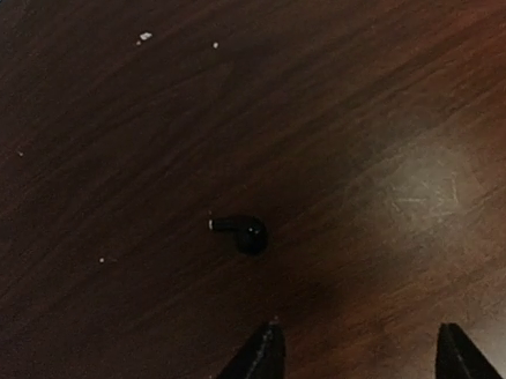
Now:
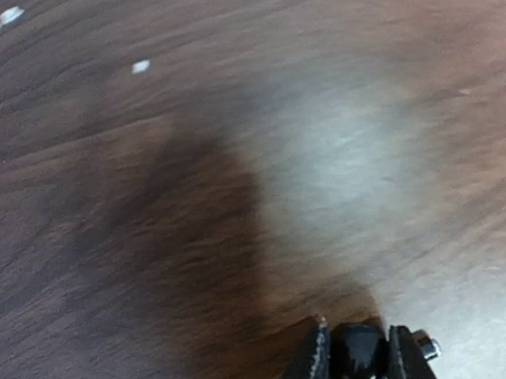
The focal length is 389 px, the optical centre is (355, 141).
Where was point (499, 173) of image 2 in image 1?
[398, 62]
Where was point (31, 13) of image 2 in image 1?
[155, 34]
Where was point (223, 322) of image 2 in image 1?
[255, 150]
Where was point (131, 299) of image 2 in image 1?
[210, 146]
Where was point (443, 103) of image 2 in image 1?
[359, 34]
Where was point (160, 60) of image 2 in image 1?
[223, 41]
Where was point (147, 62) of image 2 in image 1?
[217, 43]
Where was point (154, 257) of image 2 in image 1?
[223, 123]
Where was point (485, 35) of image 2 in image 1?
out of view
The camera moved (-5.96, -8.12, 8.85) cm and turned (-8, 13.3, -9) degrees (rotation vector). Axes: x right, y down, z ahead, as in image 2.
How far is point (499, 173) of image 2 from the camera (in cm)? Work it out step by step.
In image 1: (398, 62)
Lens distortion: too large to triangulate
Depth by eye: about 11.2 cm
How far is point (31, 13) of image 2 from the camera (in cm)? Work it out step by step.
In image 1: (155, 34)
Lens distortion: too large to triangulate
Depth by eye: about 8.7 cm
